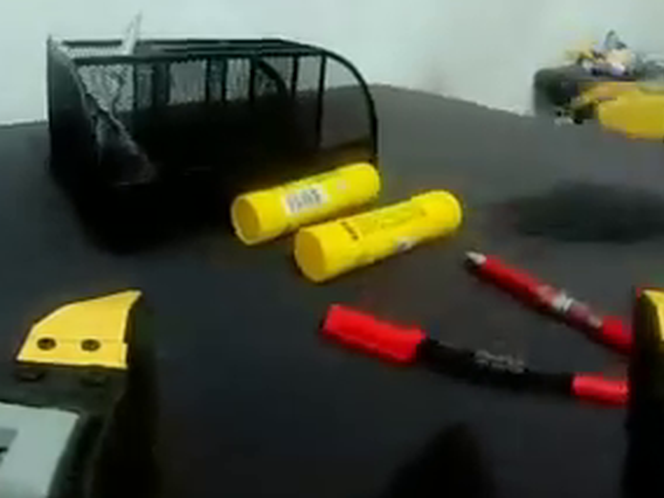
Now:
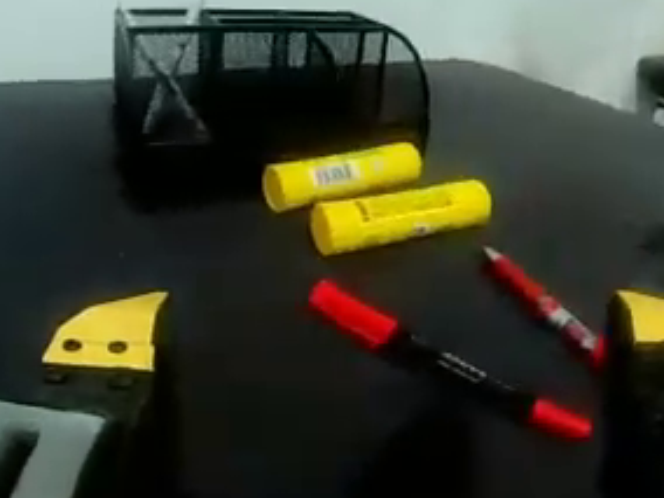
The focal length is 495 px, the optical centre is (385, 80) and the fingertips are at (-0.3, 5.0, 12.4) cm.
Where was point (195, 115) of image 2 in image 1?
[139, 151]
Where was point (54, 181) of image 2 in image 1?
[5, 232]
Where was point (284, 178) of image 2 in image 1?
[258, 208]
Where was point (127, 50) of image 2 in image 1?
[71, 82]
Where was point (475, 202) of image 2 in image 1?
[446, 211]
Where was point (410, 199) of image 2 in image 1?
[387, 216]
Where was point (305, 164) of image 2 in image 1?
[274, 192]
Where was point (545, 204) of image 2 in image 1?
[512, 207]
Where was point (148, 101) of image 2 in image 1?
[93, 138]
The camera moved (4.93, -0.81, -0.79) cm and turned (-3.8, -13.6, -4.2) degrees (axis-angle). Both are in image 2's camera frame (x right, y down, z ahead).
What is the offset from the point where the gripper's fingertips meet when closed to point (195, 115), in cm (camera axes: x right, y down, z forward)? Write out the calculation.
Match in image 1: (139, 151)
Lens distortion: too large to triangulate
Estimated depth ≈ 35.2 cm
Right of the camera ≈ -14.3 cm
Down from the camera ≈ 2.6 cm
From the fingertips = (right, down, depth) - fingertips = (-14.3, 2.6, 35.2) - (-0.3, 5.0, 12.4) = (-14.0, -2.4, 22.8) cm
Between the fingers? no
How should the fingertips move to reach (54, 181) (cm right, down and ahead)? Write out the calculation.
Match in image 1: (5, 232)
Lens distortion: too large to triangulate
Estimated depth ≈ 27.1 cm
Right of the camera ≈ -22.0 cm
Down from the camera ≈ 6.7 cm
From the fingertips = (right, down, depth) - fingertips = (-22.0, 6.7, 27.1) - (-0.3, 5.0, 12.4) = (-21.7, 1.7, 14.7) cm
Between the fingers? no
